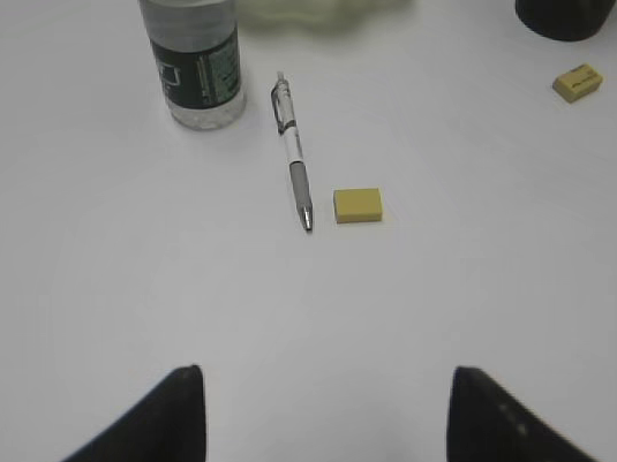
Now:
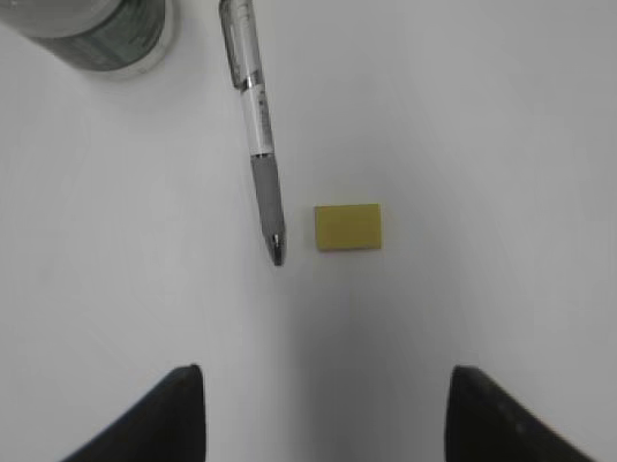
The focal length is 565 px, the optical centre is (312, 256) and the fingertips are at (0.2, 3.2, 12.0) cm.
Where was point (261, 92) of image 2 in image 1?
[296, 130]
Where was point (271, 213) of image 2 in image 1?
[303, 195]
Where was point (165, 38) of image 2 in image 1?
[236, 109]
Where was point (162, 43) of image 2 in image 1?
[234, 110]
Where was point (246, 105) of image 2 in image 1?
[286, 138]
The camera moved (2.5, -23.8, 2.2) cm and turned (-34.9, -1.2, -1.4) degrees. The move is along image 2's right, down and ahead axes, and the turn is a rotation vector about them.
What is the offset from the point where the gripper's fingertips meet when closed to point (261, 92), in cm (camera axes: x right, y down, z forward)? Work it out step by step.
Match in image 1: (296, 130)
Lens distortion: small
With the camera's turn undone = (296, 130) rotated by (34.9, 1.2, 1.4) degrees = (314, -360)
Parallax in y = -360 - 92 = -452 px
Pixels from centre = -360 - 256 = -616 px
Depth = (focal length * move down - pixels from centre * move ahead) / parallax = (565 * (-23.8) - (-616) * 2.2) / (-452) = (-13447 - (-1355.2)) / (-452) = -12091.8 / (-452) = 26.8 cm
Right of the camera = (x - centre x) * depth / focal length = (261 - 312) * 26.8 / 565 = -2.4 cm
Down from the camera = (y - centre y) * depth / focal length = (92 - 256) * 26.8 / 565 = -7.8 cm
Offset = (right, down, depth) - fingertips = (-2.4, -7.8, 26.8) - (0.2, 3.2, 12.0) = (-2.6, -11.0, 14.8) cm
Between the fingers? no
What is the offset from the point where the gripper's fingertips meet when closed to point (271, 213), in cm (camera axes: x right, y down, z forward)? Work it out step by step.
Match in image 1: (303, 195)
Lens distortion: small
With the camera's turn undone = (303, 195) rotated by (34.9, 1.2, 1.4) degrees = (322, -236)
Parallax in y = -236 - 213 = -449 px
Pixels from centre = -236 - 256 = -492 px
Depth = (focal length * move down - pixels from centre * move ahead) / parallax = (565 * (-23.8) - (-492) * 2.2) / (-449) = (-13447 - (-1082.4)) / (-449) = -12364.6 / (-449) = 27.5 cm
Right of the camera = (x - centre x) * depth / focal length = (271 - 312) * 27.5 / 565 = -2.0 cm
Down from the camera = (y - centre y) * depth / focal length = (213 - 256) * 27.5 / 565 = -2.1 cm
Offset = (right, down, depth) - fingertips = (-2.0, -2.1, 27.5) - (0.2, 3.2, 12.0) = (-2.2, -5.3, 15.5) cm
Between the fingers? no
